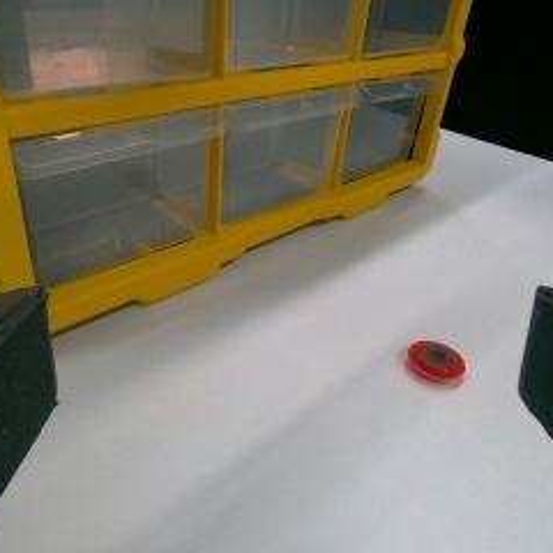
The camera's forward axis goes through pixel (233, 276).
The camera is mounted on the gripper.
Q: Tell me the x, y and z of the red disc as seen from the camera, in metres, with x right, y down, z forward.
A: 0.106, 0.044, 0.257
